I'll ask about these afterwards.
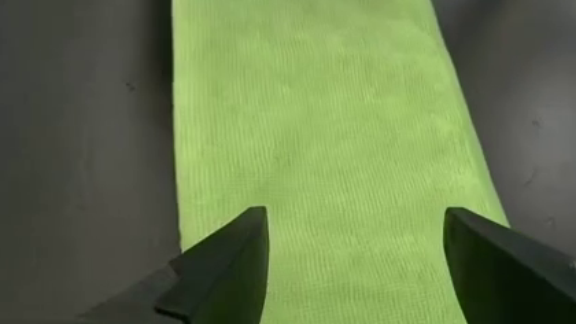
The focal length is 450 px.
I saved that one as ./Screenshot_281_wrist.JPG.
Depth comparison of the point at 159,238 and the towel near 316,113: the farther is the towel near 316,113.
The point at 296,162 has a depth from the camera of 20.4 cm.
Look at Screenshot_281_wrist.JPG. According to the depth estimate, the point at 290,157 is 20.4 cm from the camera.
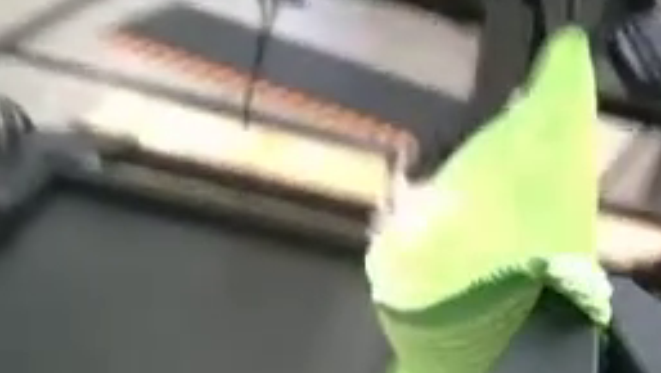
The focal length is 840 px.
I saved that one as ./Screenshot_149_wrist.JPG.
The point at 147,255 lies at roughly 73.5 cm from the camera.
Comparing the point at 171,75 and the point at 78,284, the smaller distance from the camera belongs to the point at 78,284.
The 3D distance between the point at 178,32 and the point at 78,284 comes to 264.1 cm.
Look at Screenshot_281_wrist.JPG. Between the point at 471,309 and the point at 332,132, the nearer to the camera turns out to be the point at 471,309.
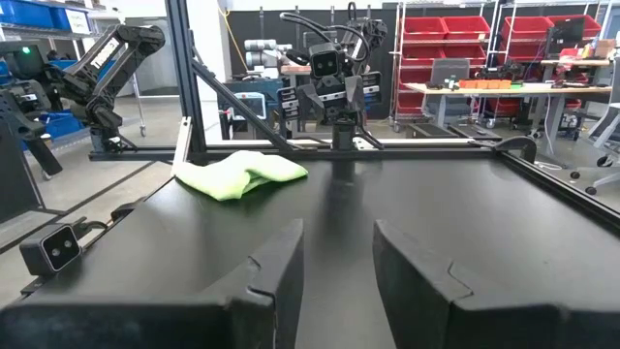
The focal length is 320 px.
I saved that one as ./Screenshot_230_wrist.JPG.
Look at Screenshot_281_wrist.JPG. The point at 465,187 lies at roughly 21.7 cm from the camera.
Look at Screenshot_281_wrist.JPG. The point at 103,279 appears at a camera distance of 16.6 cm.
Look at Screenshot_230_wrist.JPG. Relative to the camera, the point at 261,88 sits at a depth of 246.5 cm.
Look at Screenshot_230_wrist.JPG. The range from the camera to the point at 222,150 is 81.3 cm.
